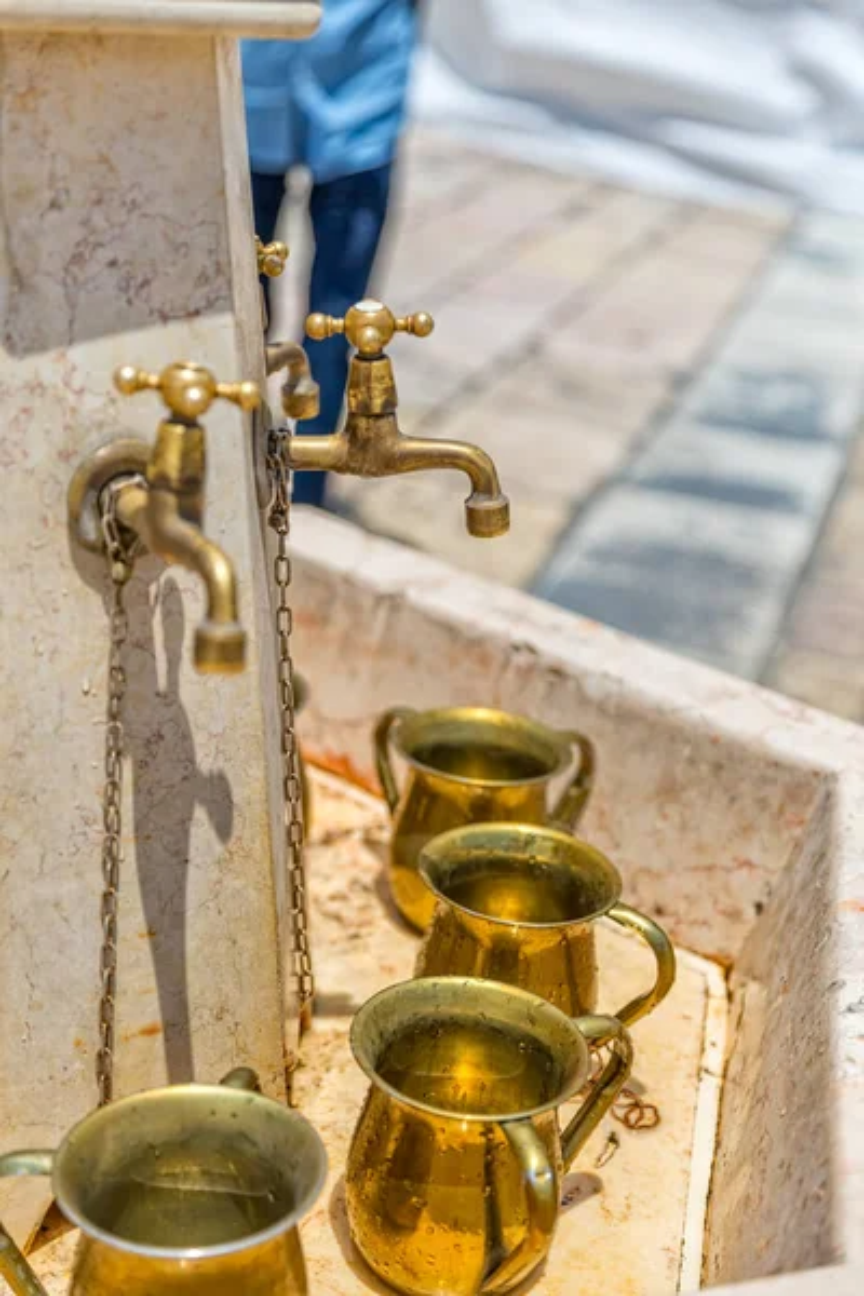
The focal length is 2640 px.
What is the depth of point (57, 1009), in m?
1.353
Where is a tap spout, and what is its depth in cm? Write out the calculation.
Location: (407, 456)
Opposite edges: (292, 437), (506, 497)
Apparent size = √((506 − 292)² + (497 − 437)²) = 222 px
Physical size ≈ 11.7 cm
Depth = focal length × physical size ÷ apparent size = 2640 × 11.7 ÷ 222 = 139.1 cm
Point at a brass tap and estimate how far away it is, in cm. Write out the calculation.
Location: (186, 500)
Opposite edges: (167, 368), (212, 672)
Apparent size = √((212 − 167)² + (672 − 368)²) = 307 px
Physical size ≈ 14.0 cm
Depth = focal length × physical size ÷ apparent size = 2640 × 14.0 ÷ 307 = 120.4 cm
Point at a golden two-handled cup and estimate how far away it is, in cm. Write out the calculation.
Location: (469, 1130)
Opposite edges: (420, 1294), (510, 988)
Apparent size = √((510 − 420)² + (1294 − 988)²) = 319 px
Physical size ≈ 15.7 cm
Depth = focal length × physical size ÷ apparent size = 2640 × 15.7 ÷ 319 = 129.9 cm
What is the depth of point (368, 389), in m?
1.365
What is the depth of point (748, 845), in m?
1.634
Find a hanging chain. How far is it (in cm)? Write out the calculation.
Location: (113, 793)
Opposite edges: (104, 1104), (117, 482)
Apparent size = √((117 − 104)² + (1104 − 482)²) = 622 px
Physical size ≈ 31.0 cm
Depth = focal length × physical size ÷ apparent size = 2640 × 31.0 ÷ 622 = 131.6 cm
